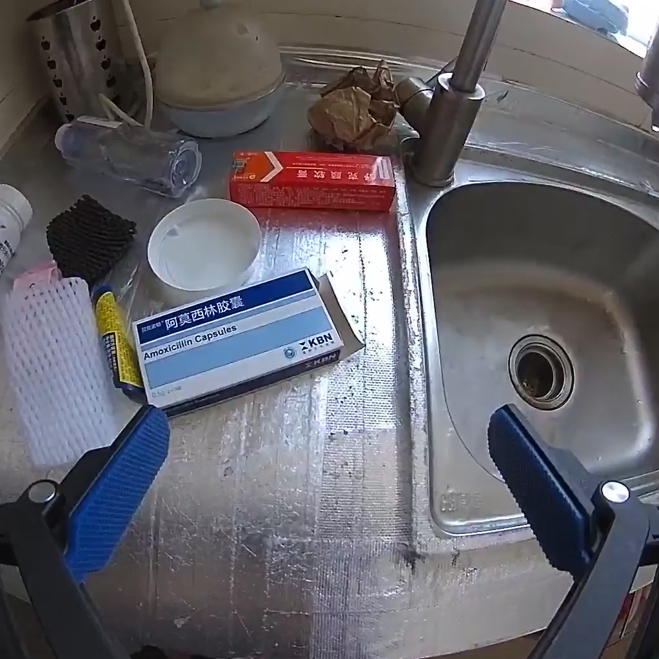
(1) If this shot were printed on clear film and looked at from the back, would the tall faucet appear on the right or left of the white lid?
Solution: left
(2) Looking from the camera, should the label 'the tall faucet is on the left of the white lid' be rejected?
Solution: yes
